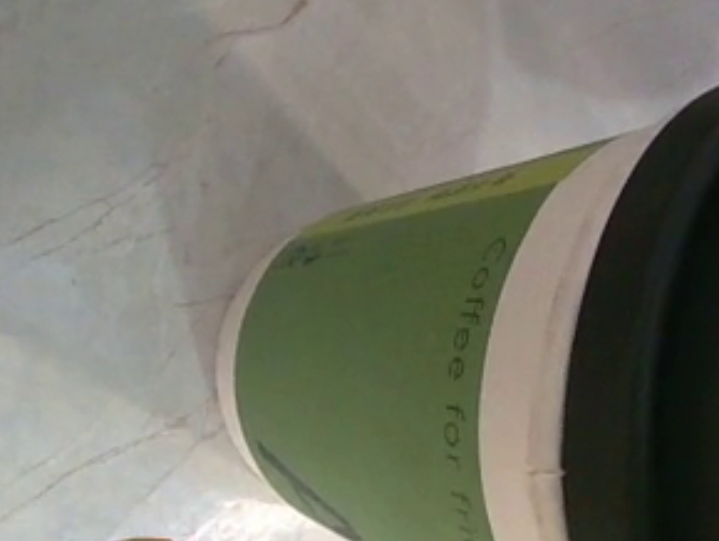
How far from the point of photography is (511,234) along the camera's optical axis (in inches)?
4.80

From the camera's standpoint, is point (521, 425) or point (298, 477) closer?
point (521, 425)

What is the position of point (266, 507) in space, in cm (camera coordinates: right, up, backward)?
(-1.8, -4.8, -20.6)

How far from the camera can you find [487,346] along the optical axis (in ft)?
0.381

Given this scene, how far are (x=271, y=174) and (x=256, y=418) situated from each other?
0.171 ft

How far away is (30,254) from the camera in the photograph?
181mm

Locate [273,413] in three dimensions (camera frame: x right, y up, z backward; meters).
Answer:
(-0.014, -0.024, -0.173)

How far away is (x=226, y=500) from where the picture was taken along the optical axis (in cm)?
20.1

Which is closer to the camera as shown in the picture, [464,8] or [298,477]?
[298,477]

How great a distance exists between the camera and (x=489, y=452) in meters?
0.114

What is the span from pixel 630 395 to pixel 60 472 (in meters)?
0.121

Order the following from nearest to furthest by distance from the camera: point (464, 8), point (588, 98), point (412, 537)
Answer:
point (412, 537), point (464, 8), point (588, 98)

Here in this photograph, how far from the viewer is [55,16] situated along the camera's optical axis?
183 millimetres

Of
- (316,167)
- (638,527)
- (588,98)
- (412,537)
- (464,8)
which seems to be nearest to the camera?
(638,527)

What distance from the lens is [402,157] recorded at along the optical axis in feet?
0.735

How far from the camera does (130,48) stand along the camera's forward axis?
0.190 m

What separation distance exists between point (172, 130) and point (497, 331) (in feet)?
0.331

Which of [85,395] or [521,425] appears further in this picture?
[85,395]

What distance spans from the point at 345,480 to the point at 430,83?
0.109 meters

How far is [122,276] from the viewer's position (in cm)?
19.0

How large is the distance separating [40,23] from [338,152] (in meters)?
0.064

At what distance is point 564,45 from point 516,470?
17.0cm

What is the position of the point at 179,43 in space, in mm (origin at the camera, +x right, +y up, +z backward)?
(-34, 44, -196)
